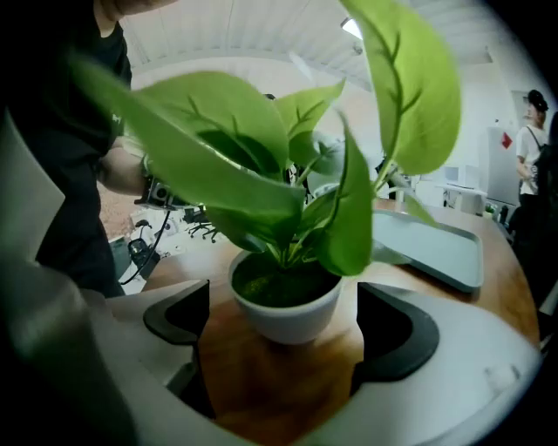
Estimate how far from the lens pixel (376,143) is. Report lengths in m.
2.272 m
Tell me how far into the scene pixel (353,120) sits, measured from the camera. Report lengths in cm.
257.2 cm
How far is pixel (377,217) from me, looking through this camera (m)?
0.351 m
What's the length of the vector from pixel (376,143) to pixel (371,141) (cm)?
12.3 cm
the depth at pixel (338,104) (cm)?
275.1 cm
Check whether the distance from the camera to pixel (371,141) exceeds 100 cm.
yes
